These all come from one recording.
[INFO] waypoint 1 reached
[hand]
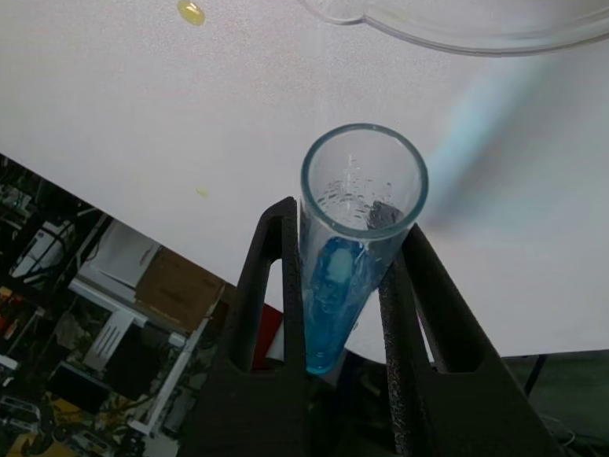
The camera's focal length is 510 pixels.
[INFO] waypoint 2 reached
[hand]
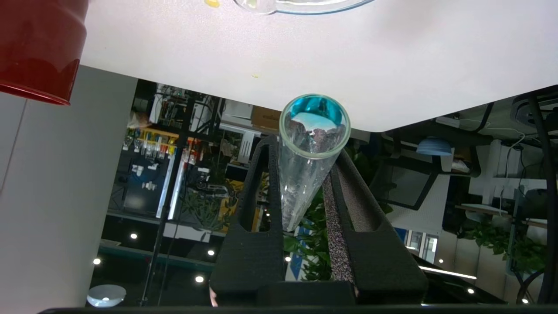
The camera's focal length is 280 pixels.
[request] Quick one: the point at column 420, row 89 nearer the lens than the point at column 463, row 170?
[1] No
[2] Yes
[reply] 2
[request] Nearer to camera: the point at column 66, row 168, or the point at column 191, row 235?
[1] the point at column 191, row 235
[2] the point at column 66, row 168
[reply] 2
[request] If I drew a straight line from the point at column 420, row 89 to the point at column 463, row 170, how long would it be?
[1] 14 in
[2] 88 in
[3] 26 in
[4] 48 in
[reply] 2
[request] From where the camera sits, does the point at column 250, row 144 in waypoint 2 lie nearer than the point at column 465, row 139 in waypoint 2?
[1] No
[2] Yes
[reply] 1
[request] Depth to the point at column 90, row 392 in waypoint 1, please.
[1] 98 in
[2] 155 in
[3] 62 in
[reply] 1
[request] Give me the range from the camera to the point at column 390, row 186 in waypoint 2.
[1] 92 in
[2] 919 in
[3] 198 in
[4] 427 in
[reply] 1
